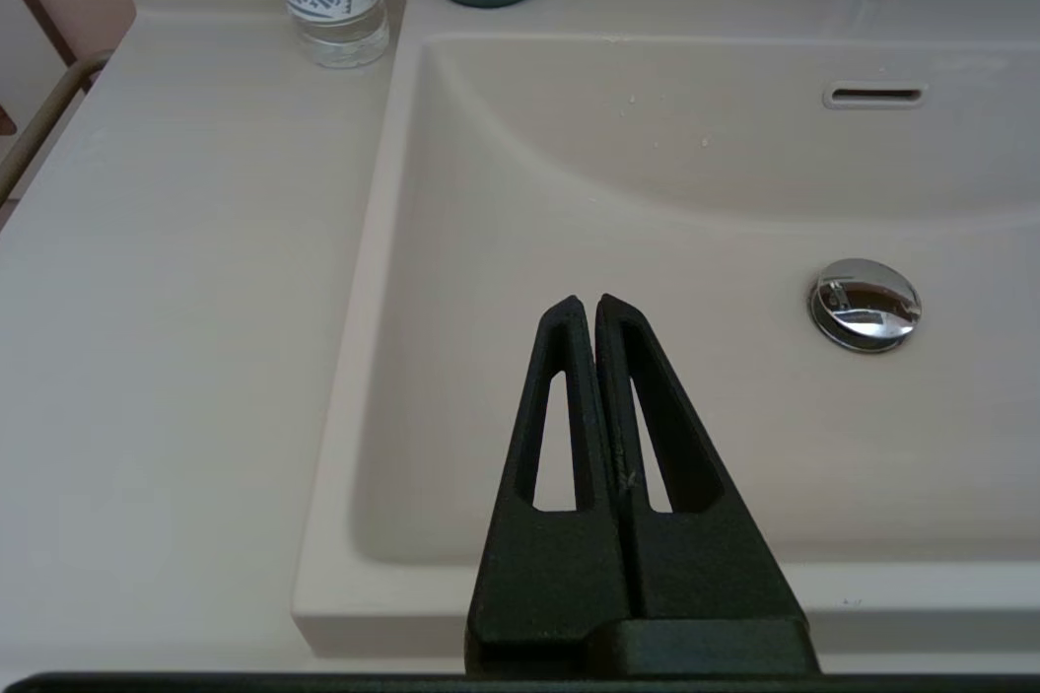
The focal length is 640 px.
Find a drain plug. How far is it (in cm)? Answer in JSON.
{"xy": [865, 303], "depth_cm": 42.4}
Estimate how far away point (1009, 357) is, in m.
0.404
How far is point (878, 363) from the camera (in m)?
0.413
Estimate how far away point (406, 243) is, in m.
0.300
